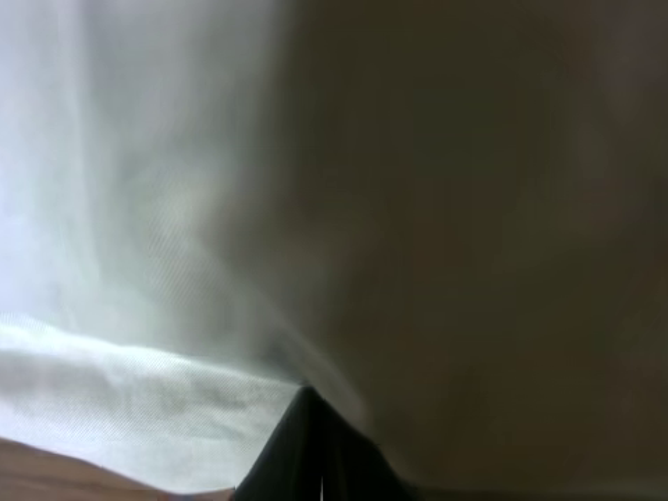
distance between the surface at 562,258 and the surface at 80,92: 10.4 centimetres
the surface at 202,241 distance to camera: 10.0 centimetres
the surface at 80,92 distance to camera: 9.5 centimetres
